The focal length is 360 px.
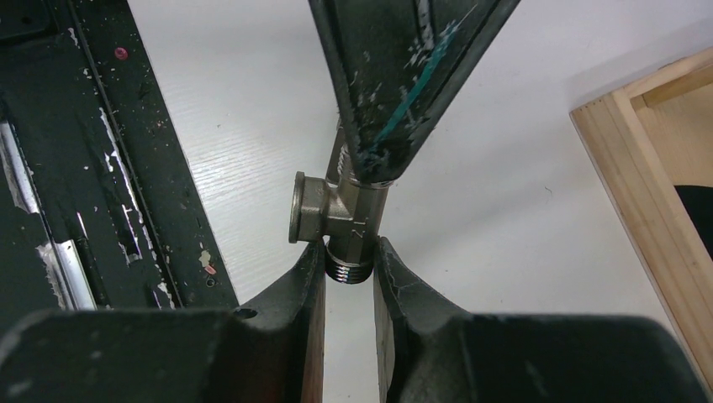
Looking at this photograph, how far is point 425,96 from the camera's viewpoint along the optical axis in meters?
0.092

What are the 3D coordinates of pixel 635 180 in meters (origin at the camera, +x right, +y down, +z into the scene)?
(0.264, -0.021, 0.339)

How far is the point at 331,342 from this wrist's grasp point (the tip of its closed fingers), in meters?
0.174

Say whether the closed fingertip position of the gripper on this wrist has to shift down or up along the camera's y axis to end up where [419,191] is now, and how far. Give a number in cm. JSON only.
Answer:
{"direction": "up", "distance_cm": 2.7}

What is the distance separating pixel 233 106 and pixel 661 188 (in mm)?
383

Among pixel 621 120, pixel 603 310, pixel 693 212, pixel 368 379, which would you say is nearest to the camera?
pixel 368 379

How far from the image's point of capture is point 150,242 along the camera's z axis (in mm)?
275

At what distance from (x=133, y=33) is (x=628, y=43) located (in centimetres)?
50.7

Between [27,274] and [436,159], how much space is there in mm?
329

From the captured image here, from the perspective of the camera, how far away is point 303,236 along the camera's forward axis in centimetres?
12.8

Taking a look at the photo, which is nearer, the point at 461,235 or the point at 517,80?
the point at 461,235

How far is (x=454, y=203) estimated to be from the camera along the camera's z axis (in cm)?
33.4

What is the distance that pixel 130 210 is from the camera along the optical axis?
274 mm

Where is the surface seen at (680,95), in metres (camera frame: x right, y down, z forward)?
(0.332, -0.110, 0.367)

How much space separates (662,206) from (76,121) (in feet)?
1.636

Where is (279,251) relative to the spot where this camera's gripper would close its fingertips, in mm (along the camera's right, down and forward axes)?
(-59, 23, 146)

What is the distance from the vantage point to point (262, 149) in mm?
304

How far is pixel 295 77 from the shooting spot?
31.8cm

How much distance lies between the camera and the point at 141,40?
0.979 feet

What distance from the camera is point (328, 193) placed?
0.421 feet

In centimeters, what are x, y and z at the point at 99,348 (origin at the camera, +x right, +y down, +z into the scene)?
(-2.3, 1.3, 3.2)

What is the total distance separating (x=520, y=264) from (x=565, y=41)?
0.815 feet

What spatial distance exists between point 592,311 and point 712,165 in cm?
22.7

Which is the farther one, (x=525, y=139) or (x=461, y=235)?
(x=525, y=139)

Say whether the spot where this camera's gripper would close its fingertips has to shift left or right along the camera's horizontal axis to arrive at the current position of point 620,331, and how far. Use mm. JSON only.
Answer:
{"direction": "right", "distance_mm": 26}

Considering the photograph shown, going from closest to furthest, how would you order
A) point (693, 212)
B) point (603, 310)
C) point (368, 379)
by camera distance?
1. point (368, 379)
2. point (603, 310)
3. point (693, 212)

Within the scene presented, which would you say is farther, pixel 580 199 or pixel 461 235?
pixel 580 199
